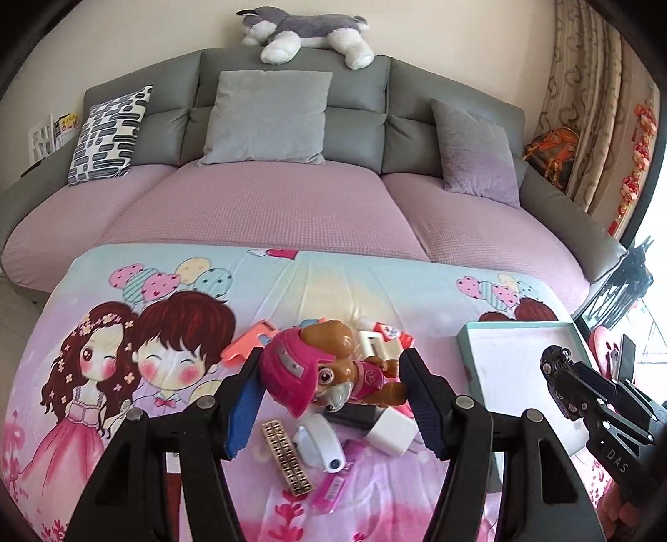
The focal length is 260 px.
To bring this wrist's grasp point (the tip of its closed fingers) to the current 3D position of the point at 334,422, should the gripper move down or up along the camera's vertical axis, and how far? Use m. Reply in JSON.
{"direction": "down", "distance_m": 0.101}

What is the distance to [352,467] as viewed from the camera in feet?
0.666

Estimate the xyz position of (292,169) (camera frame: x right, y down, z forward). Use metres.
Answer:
(-0.115, -0.335, 0.667)

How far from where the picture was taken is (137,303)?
28.2 cm

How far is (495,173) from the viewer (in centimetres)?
75.0

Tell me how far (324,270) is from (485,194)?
0.764 m

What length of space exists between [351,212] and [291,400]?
50.3cm

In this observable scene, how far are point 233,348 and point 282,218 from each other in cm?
31.1

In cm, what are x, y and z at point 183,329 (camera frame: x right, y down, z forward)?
(-18.3, 5.1, 27.4)

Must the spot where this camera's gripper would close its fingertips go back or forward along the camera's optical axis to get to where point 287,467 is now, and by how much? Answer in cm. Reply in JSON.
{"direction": "forward", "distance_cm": 5.6}

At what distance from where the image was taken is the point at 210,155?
64.6 centimetres

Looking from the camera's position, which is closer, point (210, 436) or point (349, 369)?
point (210, 436)

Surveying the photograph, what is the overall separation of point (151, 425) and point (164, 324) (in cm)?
25.7

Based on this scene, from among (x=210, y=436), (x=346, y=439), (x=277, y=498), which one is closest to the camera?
(x=210, y=436)

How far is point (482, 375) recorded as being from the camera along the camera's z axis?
0.286 m

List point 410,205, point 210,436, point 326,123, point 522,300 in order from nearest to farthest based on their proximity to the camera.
point 210,436 → point 522,300 → point 410,205 → point 326,123

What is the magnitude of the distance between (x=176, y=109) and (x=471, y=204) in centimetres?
116.1

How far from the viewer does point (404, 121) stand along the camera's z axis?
821 millimetres

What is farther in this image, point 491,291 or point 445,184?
point 445,184

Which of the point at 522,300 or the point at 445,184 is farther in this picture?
the point at 445,184

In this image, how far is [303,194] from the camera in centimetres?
56.8

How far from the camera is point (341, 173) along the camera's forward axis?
72.4cm

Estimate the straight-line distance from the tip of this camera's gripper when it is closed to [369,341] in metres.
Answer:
0.158

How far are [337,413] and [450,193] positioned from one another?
781 mm

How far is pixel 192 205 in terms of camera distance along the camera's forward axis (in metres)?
0.492

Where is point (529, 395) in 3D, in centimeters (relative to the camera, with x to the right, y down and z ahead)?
(28.1, 15.4, 26.1)

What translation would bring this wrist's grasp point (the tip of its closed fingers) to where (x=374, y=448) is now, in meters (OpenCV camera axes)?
(0.042, 0.128, 0.090)
